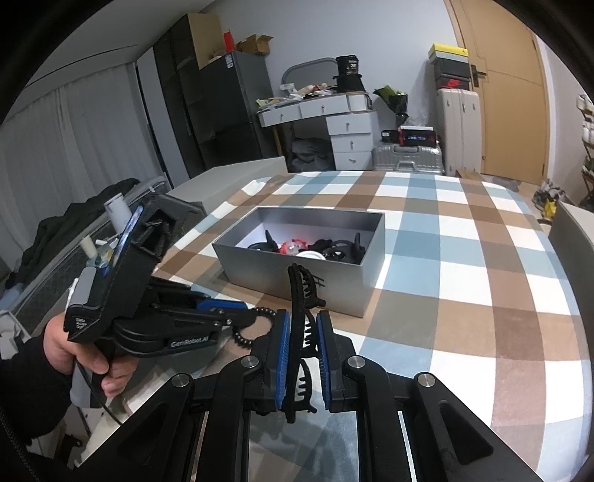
**Question:** How much distance lies between pixel (235, 91) and pixel (423, 180), point to point? [centimeters] Number only.
**Answer:** 193.9

**Question:** How much distance lies between pixel (406, 116) and pixel (281, 298), point to point? [centimeters] Number only.
**Answer:** 189.7

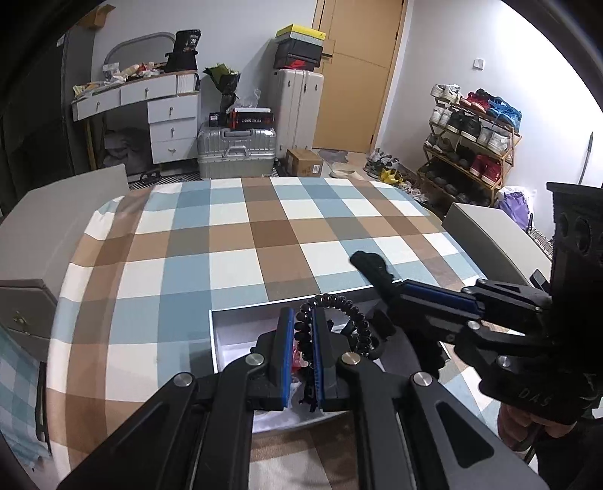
**Question:** How much distance lies between pixel (167, 415) and pixel (266, 421), point to point? [centimeters] Number only.
**Answer:** 14.3

**Question:** How much distance lies between pixel (362, 213) and pixel (455, 326), point to point? [centimeters] Number only.
**Answer:** 35.7

